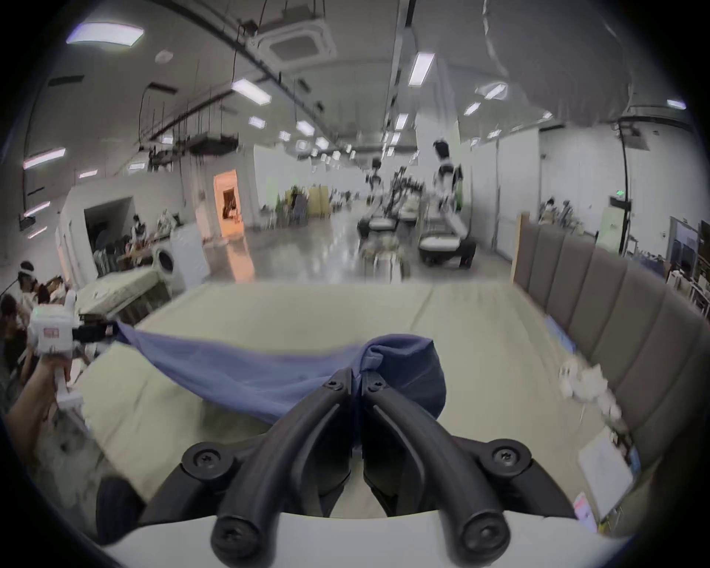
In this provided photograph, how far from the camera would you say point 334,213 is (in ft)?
25.39

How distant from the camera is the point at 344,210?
303.06 inches

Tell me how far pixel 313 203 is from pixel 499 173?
21.087ft

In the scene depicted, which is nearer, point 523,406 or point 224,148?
point 523,406

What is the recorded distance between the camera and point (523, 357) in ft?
1.56

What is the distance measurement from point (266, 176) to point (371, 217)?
205.15 inches

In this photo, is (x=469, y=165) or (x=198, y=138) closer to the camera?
(x=469, y=165)

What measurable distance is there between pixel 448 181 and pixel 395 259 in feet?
4.20

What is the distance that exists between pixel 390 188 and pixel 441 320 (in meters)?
3.63

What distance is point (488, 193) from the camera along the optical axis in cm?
284.9

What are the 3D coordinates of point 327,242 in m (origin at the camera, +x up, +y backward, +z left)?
(0.865, -4.249, 0.558)

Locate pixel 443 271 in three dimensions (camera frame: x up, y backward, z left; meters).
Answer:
(0.158, -2.360, -1.048)

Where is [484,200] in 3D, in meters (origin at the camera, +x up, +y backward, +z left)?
(1.450, -3.029, -2.251)

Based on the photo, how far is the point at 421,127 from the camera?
4.63m

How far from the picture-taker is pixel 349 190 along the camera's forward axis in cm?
748.4

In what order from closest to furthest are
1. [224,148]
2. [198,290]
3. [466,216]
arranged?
[198,290], [466,216], [224,148]

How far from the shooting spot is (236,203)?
21.565ft

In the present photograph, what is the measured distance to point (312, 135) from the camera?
21.650ft

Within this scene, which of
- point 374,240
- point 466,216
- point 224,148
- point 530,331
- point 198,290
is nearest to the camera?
point 530,331

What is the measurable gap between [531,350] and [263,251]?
4.42m

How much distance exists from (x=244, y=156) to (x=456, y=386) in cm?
825.3

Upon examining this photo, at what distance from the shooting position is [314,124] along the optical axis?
637.2cm
